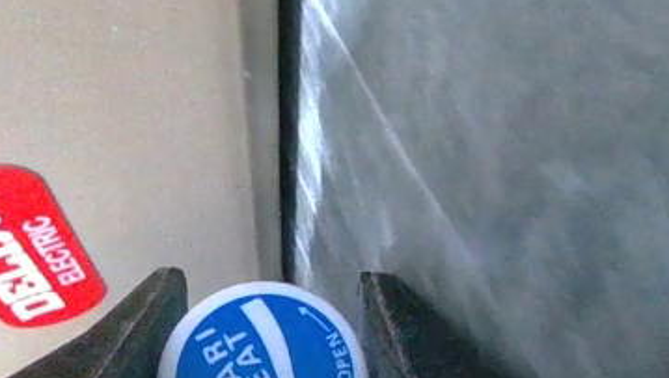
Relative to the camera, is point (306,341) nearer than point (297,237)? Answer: yes
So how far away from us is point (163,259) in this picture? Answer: 199 millimetres
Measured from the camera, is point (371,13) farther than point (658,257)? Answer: yes
